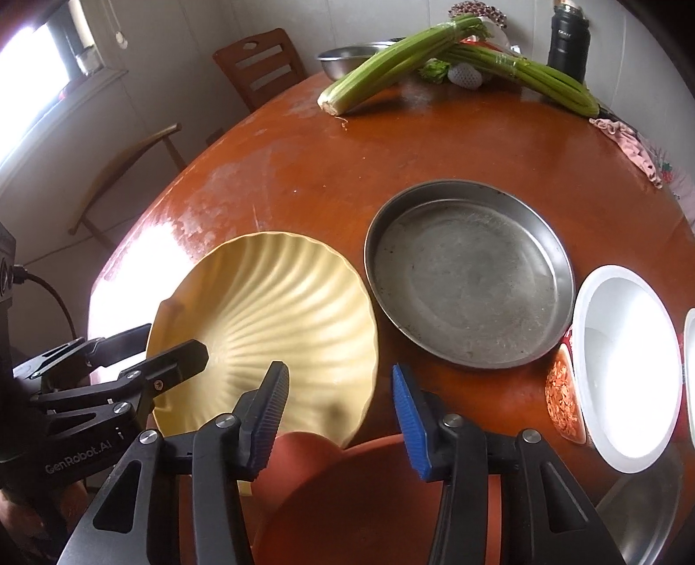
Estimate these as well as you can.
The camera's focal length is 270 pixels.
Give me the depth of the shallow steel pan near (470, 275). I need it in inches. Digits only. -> 6.4
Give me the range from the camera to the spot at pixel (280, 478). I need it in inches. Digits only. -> 3.5
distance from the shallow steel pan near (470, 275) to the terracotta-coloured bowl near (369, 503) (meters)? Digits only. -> 0.145
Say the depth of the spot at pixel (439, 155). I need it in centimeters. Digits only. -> 24.0
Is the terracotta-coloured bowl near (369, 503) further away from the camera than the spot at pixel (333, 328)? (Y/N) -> N
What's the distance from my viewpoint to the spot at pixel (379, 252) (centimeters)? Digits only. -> 17.2
